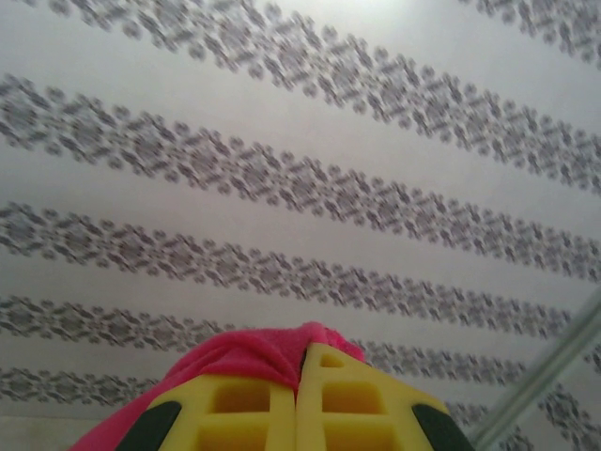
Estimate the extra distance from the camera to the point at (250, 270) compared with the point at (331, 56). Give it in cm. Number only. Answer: 11.8
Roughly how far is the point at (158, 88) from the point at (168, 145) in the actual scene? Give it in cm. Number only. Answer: 5.8
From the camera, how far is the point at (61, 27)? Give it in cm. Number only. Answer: 32.6
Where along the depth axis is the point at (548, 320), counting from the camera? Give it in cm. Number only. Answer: 65.4
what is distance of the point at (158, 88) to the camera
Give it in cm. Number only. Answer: 36.5
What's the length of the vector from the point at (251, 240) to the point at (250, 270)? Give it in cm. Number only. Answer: 4.7
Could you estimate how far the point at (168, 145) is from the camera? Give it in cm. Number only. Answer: 39.5
